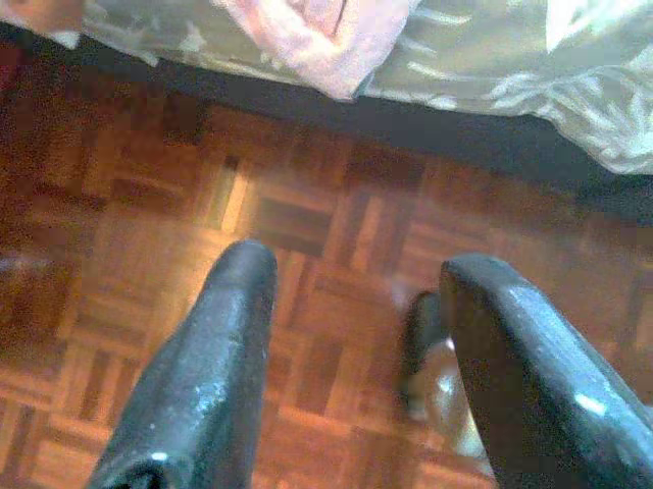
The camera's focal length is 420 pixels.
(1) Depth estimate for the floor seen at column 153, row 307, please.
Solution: 70.0 cm
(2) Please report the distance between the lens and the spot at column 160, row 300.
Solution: 69.9 cm
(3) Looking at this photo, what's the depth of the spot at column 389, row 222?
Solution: 68.6 cm
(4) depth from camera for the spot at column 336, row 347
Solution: 68.9 cm
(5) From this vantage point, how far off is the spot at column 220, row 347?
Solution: 6.0 cm
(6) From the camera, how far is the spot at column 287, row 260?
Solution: 69.2 cm
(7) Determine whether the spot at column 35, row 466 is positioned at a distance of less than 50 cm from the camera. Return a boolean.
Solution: false
